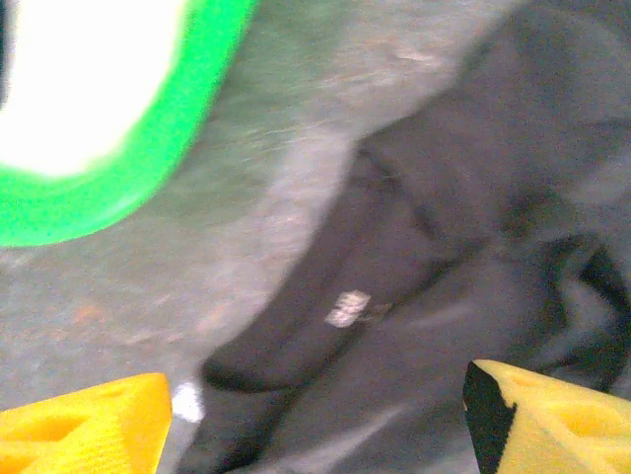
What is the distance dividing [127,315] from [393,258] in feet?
0.529

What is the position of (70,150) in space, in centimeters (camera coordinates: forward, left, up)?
(13.4, 8.3, 3.0)

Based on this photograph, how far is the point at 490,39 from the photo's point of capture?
0.695 ft

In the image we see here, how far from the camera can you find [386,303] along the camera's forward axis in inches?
8.75

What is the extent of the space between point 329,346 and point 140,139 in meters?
0.152

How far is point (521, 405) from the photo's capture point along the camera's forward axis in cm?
6.9

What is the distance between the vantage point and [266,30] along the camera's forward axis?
218mm

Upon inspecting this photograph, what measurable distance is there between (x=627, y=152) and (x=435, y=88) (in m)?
0.111

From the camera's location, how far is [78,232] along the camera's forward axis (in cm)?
13.4

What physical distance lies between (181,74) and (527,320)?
214 mm

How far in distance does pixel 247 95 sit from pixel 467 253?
0.504 feet

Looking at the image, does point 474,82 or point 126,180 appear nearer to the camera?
point 126,180

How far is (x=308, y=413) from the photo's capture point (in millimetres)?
228

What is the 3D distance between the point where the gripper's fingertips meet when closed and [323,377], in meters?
0.141

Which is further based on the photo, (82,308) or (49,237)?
(82,308)

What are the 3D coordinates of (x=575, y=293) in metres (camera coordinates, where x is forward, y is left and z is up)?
(0.210, -0.145, -0.030)

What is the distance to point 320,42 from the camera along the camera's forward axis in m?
0.217

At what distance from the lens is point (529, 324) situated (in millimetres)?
218

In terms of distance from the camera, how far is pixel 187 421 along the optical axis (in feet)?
0.763

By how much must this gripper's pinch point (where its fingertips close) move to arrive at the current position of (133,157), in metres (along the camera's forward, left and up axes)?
(0.035, 0.060, 0.061)

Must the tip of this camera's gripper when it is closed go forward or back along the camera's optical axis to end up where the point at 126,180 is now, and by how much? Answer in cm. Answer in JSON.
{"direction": "forward", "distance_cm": 3.6}

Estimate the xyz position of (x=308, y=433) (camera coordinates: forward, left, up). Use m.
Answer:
(0.229, 0.002, -0.115)

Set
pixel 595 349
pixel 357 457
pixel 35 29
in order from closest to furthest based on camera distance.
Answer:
pixel 35 29 → pixel 595 349 → pixel 357 457

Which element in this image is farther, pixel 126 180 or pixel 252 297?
pixel 252 297

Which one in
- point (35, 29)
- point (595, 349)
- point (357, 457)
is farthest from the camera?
point (357, 457)

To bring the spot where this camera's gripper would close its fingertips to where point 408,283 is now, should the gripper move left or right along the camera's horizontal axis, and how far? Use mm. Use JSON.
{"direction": "right", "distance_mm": 55}

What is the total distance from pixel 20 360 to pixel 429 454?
0.834 ft
